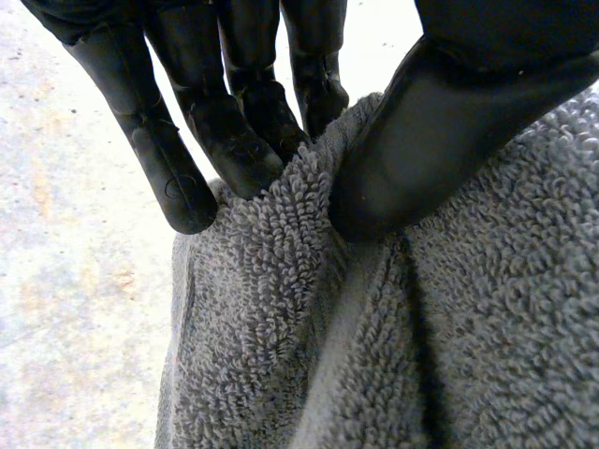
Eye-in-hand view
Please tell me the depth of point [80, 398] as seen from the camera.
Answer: Approx. 581 millimetres
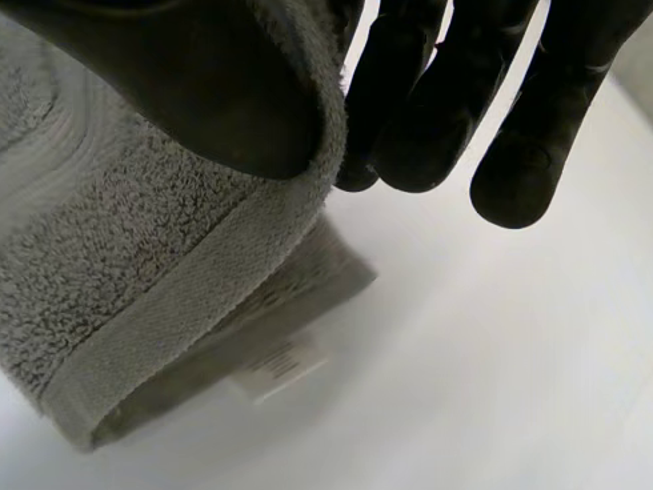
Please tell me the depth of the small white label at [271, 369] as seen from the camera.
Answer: Approx. 248 millimetres
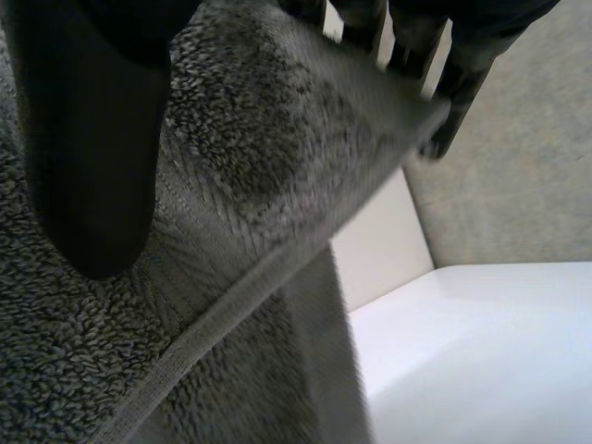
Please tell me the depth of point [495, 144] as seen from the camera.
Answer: Approx. 604 millimetres
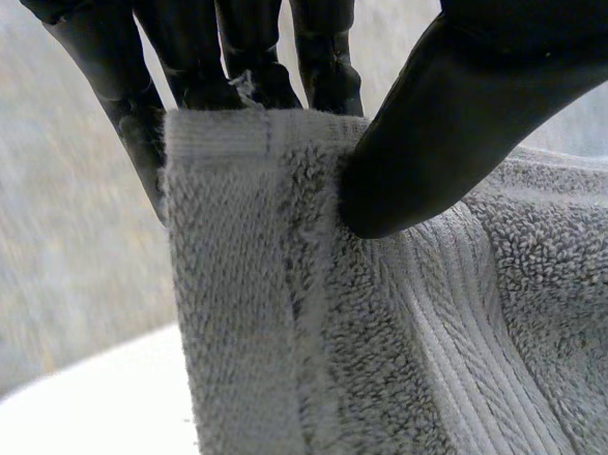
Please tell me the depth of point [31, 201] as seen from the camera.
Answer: Approx. 558 millimetres
